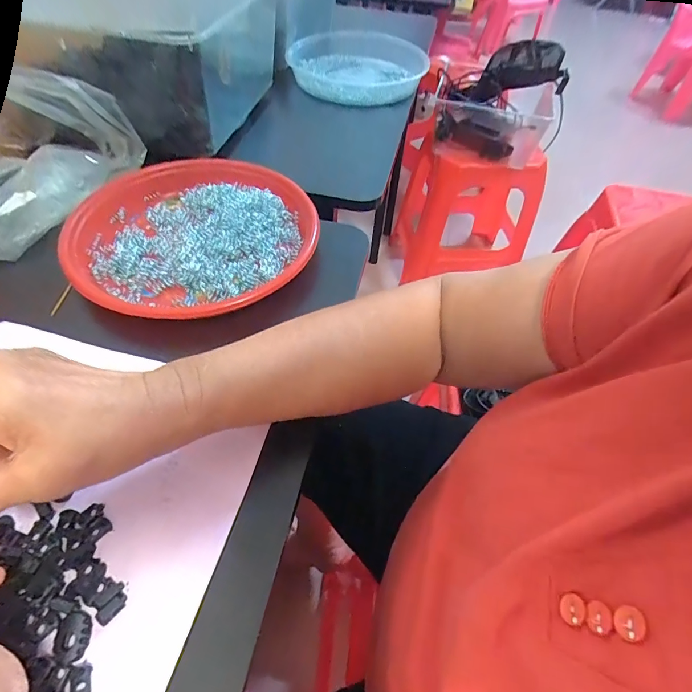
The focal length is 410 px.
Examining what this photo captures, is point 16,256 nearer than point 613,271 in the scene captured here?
No

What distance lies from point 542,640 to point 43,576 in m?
0.267

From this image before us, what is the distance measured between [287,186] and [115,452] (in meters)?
0.347

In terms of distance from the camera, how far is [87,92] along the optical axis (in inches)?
17.37

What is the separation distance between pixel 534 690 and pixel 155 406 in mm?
218

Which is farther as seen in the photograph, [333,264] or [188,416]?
[333,264]

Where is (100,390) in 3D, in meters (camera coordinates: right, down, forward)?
(-0.124, 0.022, 0.207)

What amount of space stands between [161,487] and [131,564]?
0.046 meters

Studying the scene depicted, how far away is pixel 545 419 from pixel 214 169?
1.433 feet

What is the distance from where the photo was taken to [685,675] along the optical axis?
0.142 m

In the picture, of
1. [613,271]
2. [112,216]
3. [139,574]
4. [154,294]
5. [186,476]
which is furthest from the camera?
[112,216]

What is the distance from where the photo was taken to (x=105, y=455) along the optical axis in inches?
7.89

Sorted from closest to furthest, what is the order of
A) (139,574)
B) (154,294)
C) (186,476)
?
(139,574) < (186,476) < (154,294)

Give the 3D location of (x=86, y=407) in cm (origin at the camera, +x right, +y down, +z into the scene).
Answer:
(-12.2, 2.9, 19.4)

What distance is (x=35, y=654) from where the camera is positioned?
0.708 ft

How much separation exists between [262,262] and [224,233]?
0.050 metres

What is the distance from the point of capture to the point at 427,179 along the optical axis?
1.398 meters

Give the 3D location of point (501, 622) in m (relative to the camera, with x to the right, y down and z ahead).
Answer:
(0.075, 0.133, 0.197)

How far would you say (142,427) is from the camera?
0.212 meters

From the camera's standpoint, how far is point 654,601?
16.0 cm

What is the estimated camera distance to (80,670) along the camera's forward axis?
0.704 feet

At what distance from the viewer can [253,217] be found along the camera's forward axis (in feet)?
1.380

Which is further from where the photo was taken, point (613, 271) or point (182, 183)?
point (182, 183)
